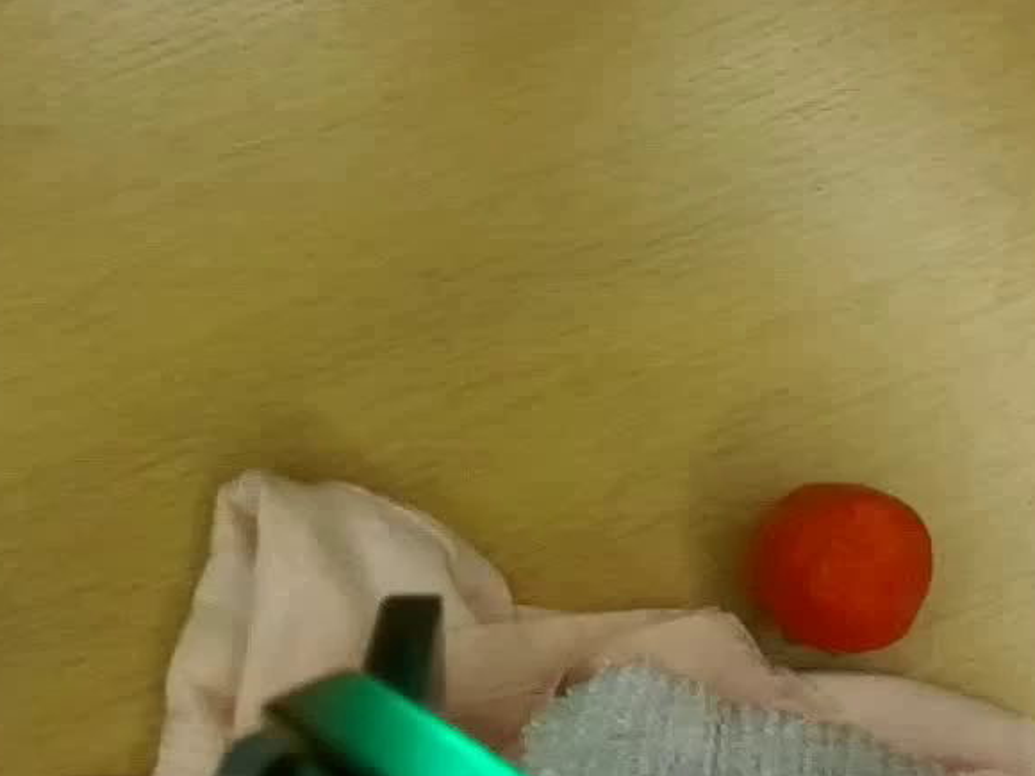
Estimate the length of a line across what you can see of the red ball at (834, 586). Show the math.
Physical size ≈ 4.6 cm
Edge pixels: (834, 482), (834, 657)
Apparent size = 657 − 482 = 175 px
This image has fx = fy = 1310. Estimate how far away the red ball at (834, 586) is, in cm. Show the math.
Distance = focal length × physical size ÷ apparent size = 1310 × 4.6 ÷ 175 = 34.4 cm
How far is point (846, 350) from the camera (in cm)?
36.8
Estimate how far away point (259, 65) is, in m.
0.358
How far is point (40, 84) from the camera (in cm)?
35.6
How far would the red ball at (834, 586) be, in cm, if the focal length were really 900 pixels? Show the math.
Distance = focal length × physical size ÷ apparent size = 900 × 4.6 ÷ 175 = 23.7 cm
